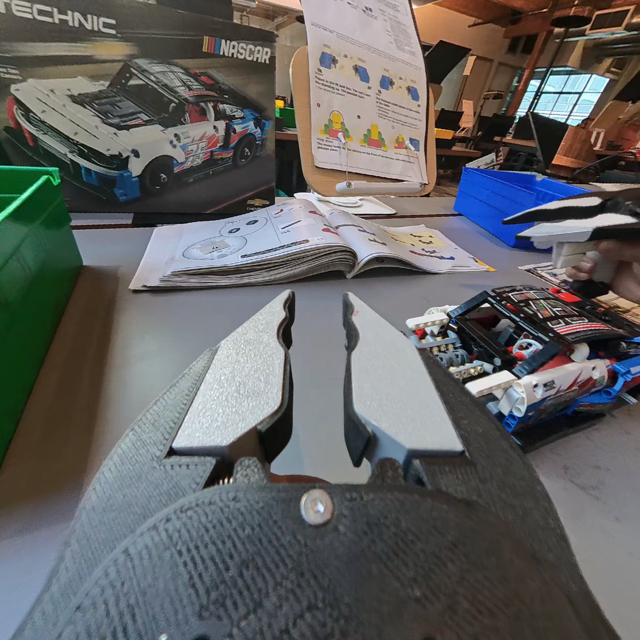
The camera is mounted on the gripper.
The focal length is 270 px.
| 3D dist the spot at (51, 441) to the spot at (244, 266) | 8.7 in |
| real distance the spot at (134, 4) to the spot at (237, 338) | 20.1 in |
| depth of the spot at (51, 441) | 6.5 in |
